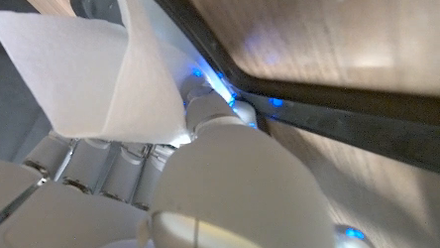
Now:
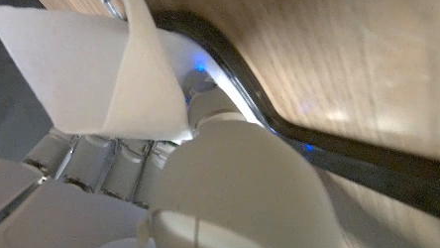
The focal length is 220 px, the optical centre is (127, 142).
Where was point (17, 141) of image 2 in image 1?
out of view
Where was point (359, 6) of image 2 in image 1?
out of view
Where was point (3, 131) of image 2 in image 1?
out of view
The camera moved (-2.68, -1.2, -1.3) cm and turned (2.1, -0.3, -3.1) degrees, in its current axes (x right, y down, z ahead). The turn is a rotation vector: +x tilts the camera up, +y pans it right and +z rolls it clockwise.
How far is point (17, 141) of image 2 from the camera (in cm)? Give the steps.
Match in image 1: out of view, so can't triangulate
Estimated depth ≈ 44.3 cm
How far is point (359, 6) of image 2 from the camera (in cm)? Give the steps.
Match in image 1: out of view, so can't triangulate
Estimated depth ≈ 6.0 cm
